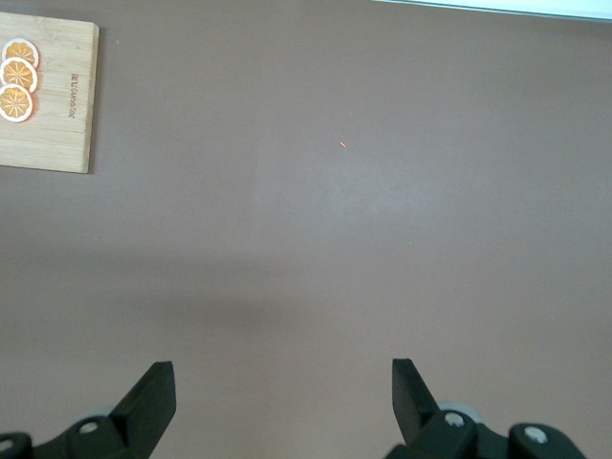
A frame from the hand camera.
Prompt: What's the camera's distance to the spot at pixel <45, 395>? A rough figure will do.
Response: 24 inches

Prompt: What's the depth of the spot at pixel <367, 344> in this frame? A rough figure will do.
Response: 24 inches

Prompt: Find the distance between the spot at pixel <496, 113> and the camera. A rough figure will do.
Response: 24 inches

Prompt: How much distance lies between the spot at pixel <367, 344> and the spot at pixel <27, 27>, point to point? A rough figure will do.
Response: 29 inches

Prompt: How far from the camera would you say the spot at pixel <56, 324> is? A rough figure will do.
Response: 24 inches

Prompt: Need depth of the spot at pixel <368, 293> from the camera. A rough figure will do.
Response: 24 inches

